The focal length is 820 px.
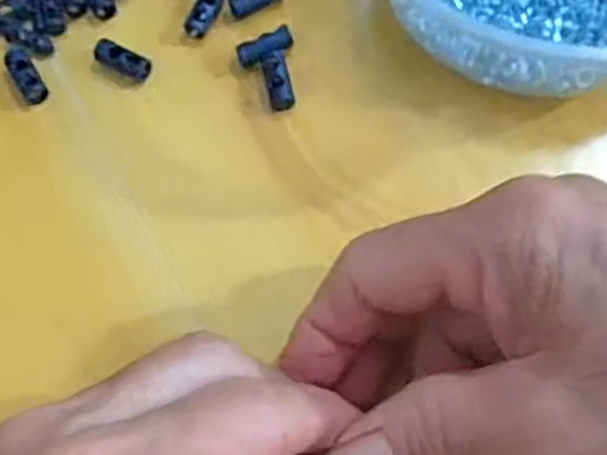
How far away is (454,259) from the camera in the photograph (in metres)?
0.179

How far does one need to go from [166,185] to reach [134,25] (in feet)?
0.192

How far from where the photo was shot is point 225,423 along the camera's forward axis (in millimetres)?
170

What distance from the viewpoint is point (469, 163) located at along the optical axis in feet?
0.828

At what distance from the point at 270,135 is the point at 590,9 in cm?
10.3

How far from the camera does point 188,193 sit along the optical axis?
25.5 cm

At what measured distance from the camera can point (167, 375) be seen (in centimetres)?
18.3

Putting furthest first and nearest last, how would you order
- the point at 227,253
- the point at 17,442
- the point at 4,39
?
the point at 4,39
the point at 227,253
the point at 17,442

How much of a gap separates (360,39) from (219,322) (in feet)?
0.343

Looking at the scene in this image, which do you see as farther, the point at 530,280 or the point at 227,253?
the point at 227,253

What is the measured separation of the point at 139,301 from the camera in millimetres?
241

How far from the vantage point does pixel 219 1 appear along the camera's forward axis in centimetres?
27.3

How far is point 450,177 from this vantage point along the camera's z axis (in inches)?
9.91

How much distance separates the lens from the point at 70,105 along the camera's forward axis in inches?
10.48

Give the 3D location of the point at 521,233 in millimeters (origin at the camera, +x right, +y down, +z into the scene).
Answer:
(45, 1, 168)

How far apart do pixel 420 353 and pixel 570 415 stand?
0.064m

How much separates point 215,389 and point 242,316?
2.22 inches

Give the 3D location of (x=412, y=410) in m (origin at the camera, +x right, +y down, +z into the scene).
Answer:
(0.025, 0.043, 0.189)

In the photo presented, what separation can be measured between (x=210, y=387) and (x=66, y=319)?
76 mm

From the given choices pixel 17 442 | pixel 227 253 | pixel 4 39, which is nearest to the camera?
pixel 17 442

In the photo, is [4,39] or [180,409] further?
[4,39]

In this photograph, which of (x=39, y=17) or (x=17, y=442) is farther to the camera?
(x=39, y=17)

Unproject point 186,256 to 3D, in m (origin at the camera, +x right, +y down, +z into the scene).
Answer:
(-0.035, 0.009, 0.246)
